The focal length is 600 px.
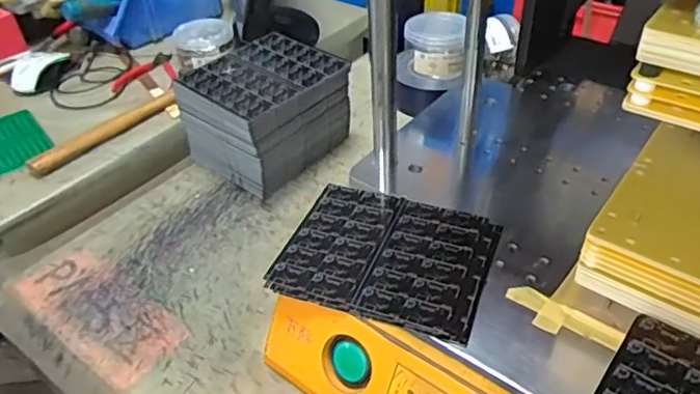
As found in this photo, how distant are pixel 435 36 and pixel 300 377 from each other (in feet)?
1.691

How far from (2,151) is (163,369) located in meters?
0.402

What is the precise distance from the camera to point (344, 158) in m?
0.775

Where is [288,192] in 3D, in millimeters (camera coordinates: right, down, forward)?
(-75, -6, 718)

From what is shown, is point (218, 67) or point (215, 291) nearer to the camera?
point (215, 291)

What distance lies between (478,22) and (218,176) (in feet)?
1.175

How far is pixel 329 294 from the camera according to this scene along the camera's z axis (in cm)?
49.1

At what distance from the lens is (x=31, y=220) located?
69.0 centimetres

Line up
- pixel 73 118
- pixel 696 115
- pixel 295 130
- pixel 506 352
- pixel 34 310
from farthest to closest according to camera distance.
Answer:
pixel 73 118 > pixel 295 130 > pixel 34 310 > pixel 506 352 > pixel 696 115

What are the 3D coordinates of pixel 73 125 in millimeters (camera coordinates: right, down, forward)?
(-381, -98, 820)

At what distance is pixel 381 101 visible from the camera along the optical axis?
0.573m

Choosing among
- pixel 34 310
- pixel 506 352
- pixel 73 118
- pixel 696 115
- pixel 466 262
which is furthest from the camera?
pixel 73 118

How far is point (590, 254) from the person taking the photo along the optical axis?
0.431 metres

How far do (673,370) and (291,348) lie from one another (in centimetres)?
28.9

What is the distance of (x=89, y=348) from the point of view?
554 millimetres

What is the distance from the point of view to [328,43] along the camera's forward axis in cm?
101.9

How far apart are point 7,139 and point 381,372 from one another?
0.580 meters

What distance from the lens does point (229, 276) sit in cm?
62.1

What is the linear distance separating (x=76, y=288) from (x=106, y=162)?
20.7 centimetres

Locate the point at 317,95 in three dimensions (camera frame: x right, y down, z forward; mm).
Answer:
(-38, -118, 697)

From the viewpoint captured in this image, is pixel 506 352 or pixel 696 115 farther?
pixel 506 352

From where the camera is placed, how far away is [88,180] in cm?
73.7
